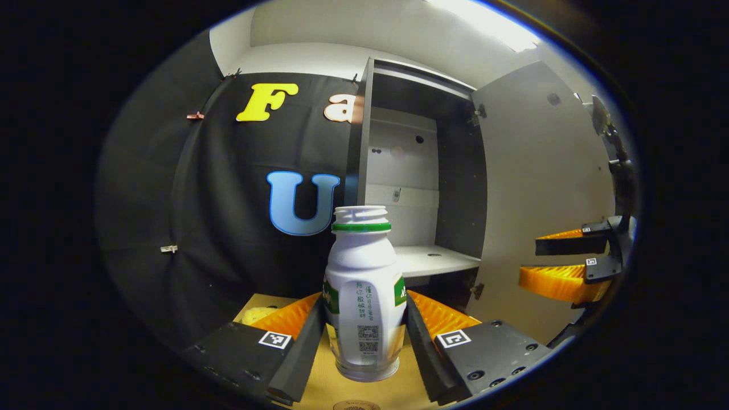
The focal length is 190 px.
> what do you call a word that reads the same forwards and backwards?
a palindrome
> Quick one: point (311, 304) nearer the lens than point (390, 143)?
yes
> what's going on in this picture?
a gripper with orange fingers holds a white plastic bottle in front of an open cabinet, with colorful letters on a black cloth behind it.
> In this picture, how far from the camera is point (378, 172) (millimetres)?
649
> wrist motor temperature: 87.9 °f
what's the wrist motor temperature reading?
the wrist motor temperature is 87.9 °f.
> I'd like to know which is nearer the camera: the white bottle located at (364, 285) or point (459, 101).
white bottle located at (364, 285)
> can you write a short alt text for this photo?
fisheye view of a gripper holding a white bottle near an open cabinet.
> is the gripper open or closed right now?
closed around a bottle
